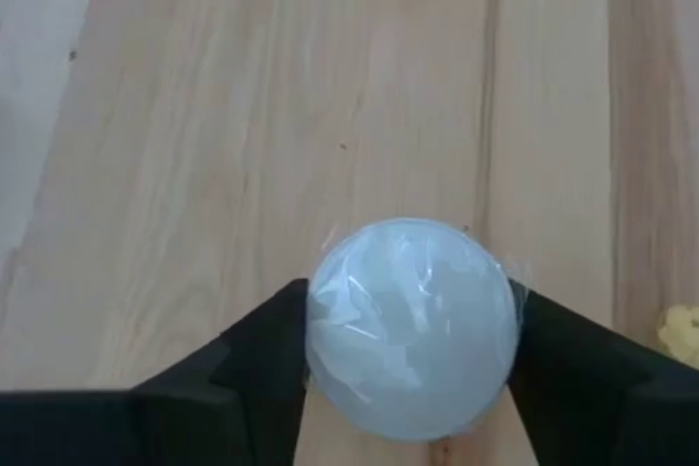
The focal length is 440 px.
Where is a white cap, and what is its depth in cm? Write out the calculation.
Pixel: (411, 321)
Edges: (306, 329), (519, 329)
Size in the image = 519 − 306 = 213 px
True size ≈ 4.4 cm
Depth = focal length × true size / size in the image = 440 × 4.4 / 213 = 9.1 cm
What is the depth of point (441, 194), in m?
0.167
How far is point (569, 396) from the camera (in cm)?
7.3
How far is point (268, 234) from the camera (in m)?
0.173
